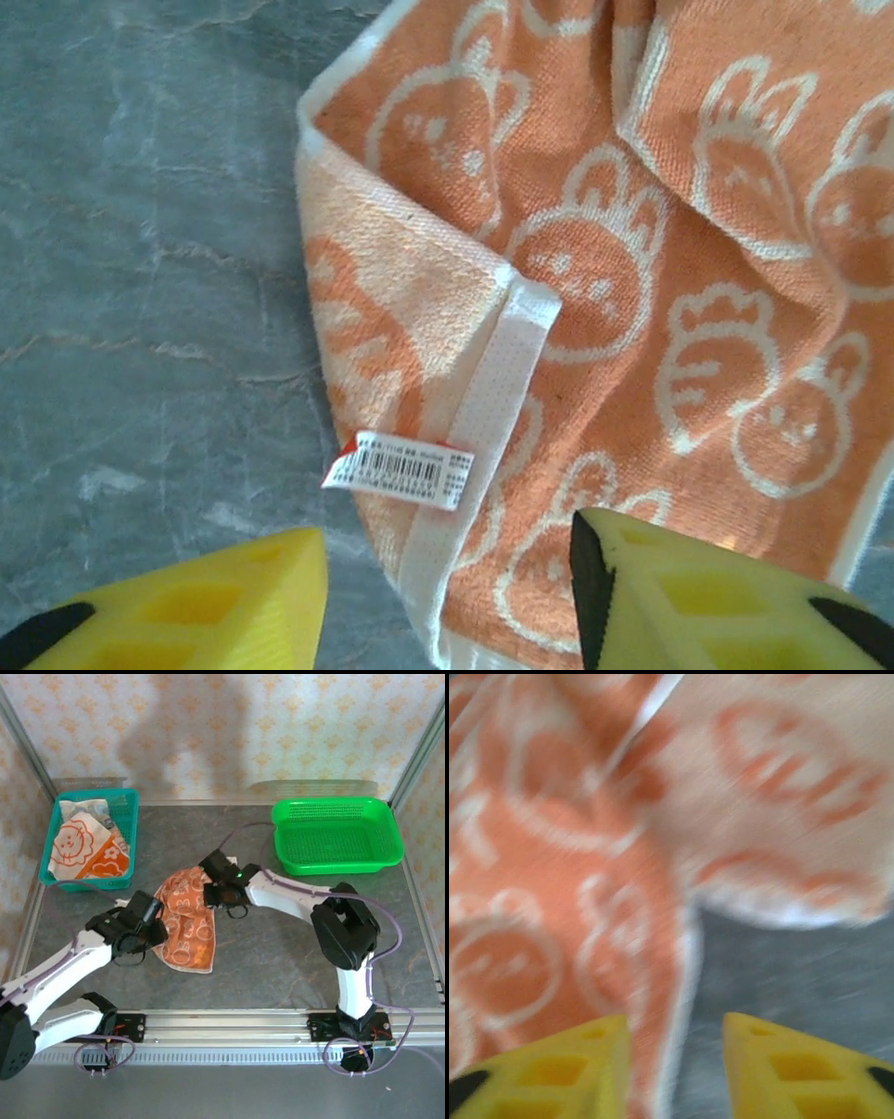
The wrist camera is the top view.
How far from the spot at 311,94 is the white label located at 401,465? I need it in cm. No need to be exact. Straight line: 10cm.
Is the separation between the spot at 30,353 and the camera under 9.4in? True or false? true
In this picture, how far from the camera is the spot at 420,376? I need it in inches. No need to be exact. Close to 6in.
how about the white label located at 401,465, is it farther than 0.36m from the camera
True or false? false
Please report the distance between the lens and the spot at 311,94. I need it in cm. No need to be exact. It's about 15cm away.
